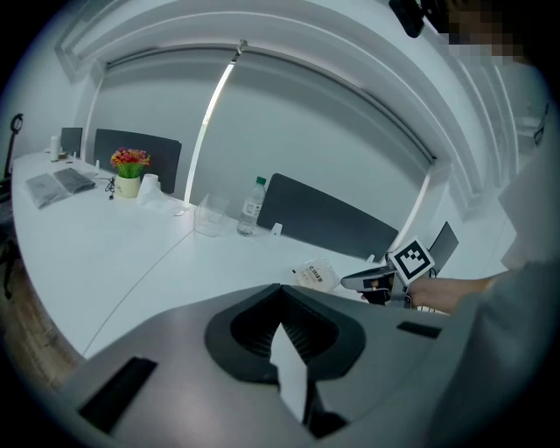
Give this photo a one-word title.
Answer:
Tabletop
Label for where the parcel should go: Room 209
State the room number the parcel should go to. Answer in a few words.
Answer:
Room 209
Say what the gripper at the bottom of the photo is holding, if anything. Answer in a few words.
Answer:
nothing clearly visible
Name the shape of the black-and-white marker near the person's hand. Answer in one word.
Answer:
square
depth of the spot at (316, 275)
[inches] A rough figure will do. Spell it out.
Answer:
Twelve inches.
